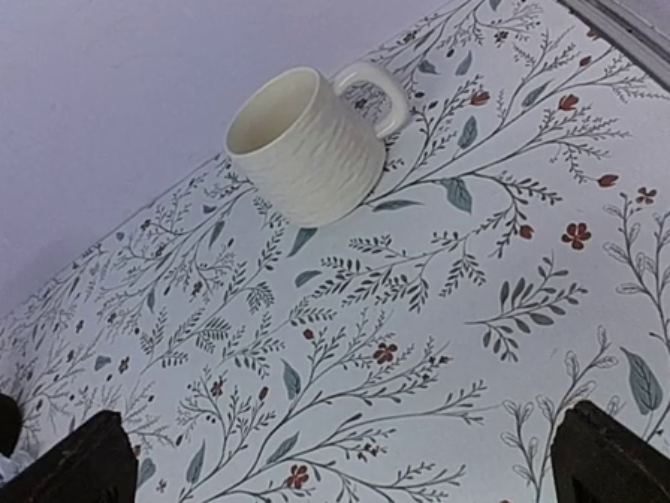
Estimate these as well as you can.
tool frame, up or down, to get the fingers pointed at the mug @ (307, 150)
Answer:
down
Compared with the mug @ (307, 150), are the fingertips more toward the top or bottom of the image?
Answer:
bottom
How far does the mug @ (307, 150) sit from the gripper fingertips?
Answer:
10.2 inches
